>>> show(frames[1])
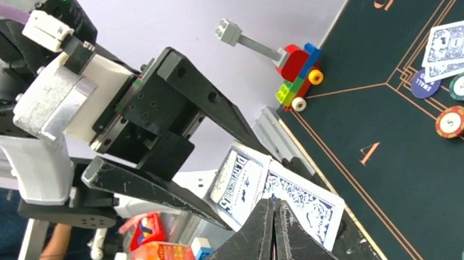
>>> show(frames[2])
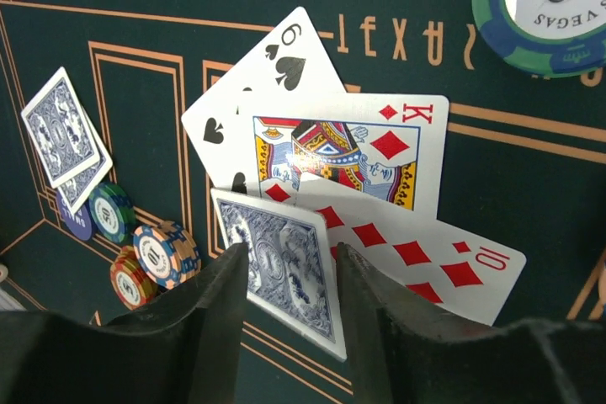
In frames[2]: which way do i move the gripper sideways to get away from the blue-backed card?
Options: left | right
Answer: right
